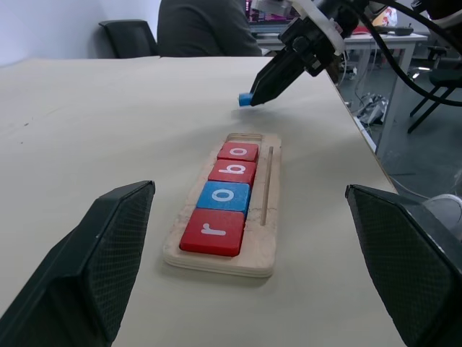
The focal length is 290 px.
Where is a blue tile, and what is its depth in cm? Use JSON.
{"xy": [219, 195], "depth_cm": 17.2}
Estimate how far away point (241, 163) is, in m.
0.208
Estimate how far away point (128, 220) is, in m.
0.076
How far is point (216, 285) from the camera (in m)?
0.133
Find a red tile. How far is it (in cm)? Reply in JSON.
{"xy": [214, 231], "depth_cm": 14.6}
